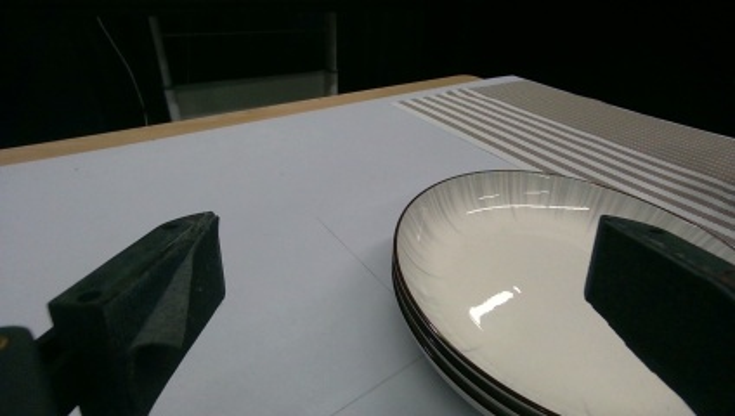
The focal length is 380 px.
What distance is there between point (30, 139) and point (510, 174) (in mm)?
1729

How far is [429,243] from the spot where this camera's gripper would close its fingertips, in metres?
0.12

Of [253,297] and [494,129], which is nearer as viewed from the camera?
[253,297]

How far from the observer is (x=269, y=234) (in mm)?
270

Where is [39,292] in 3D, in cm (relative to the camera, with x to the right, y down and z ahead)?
(-18.7, 4.8, 21.2)

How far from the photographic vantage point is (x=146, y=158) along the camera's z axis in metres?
0.36

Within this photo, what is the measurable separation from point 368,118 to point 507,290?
30.9cm

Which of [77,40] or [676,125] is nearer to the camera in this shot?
[676,125]

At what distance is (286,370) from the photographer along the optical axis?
0.18m

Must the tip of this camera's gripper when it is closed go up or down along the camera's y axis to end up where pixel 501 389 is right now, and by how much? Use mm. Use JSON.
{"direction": "down", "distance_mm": 56}

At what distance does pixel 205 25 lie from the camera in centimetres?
148.3

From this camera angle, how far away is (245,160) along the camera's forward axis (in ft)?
1.19

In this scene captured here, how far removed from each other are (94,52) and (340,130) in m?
1.39

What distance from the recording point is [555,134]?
0.45 m

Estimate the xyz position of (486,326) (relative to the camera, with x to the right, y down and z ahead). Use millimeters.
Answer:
(62, 62, 198)

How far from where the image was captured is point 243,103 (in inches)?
67.47

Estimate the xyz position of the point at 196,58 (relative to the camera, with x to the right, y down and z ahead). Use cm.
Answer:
(-69.7, -61.3, 152.3)

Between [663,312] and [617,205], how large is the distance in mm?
208

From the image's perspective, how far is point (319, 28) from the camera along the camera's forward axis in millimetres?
1752

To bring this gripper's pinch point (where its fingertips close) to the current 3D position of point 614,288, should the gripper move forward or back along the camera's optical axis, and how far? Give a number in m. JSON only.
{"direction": "back", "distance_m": 0.031}

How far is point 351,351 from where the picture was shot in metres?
0.19

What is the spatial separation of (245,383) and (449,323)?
0.10 meters

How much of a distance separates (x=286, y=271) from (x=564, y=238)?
0.618 feet

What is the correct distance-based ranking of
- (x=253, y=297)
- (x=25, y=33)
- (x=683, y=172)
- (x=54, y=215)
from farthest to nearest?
1. (x=25, y=33)
2. (x=683, y=172)
3. (x=54, y=215)
4. (x=253, y=297)

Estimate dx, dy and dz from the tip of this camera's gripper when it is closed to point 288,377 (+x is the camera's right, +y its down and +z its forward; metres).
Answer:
(-0.047, 0.073, 0.066)

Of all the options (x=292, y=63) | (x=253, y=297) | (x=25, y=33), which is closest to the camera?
(x=253, y=297)

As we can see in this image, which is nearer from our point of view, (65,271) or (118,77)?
(65,271)
